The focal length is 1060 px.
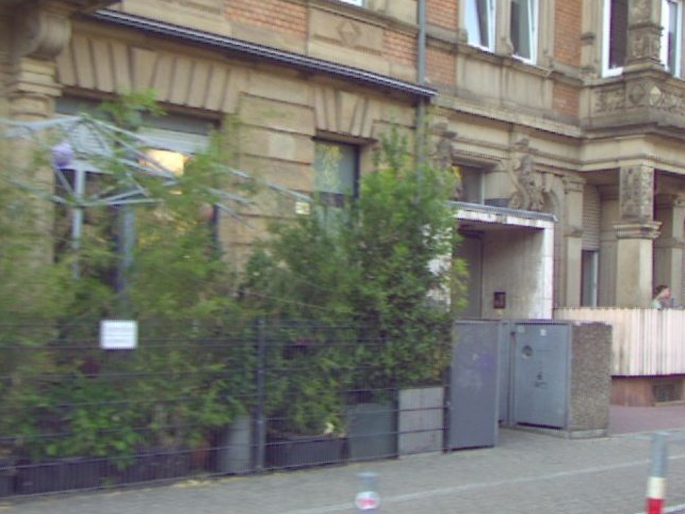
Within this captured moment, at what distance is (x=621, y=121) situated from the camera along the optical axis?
1729 centimetres

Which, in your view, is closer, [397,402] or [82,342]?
[82,342]

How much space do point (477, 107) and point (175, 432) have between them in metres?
8.88

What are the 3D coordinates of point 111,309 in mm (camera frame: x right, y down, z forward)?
(-1975, 429, 8870)

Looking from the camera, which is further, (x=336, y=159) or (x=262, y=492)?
(x=336, y=159)

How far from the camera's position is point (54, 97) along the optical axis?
1094 cm

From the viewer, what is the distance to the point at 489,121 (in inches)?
641

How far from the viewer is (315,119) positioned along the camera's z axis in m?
13.6

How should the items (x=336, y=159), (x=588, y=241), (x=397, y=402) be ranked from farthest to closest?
(x=588, y=241), (x=336, y=159), (x=397, y=402)

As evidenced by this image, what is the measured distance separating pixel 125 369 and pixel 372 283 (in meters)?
2.63

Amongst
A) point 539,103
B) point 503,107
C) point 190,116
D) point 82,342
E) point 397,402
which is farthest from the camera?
point 539,103

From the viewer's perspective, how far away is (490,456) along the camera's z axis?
395 inches

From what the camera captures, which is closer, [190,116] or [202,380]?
[202,380]

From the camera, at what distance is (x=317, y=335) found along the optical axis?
938 cm

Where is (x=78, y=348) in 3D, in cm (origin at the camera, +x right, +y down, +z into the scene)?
(-207, 68, 807)

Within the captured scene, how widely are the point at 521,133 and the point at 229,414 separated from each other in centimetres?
946

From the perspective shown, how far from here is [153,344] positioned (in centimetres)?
807

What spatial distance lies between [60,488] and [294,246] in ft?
10.2

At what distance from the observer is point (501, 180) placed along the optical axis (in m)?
16.6

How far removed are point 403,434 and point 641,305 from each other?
7672 millimetres

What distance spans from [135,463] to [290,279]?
2149 mm

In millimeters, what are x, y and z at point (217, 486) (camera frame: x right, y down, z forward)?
(-947, 1670, 7858)

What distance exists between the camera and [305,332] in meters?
9.36
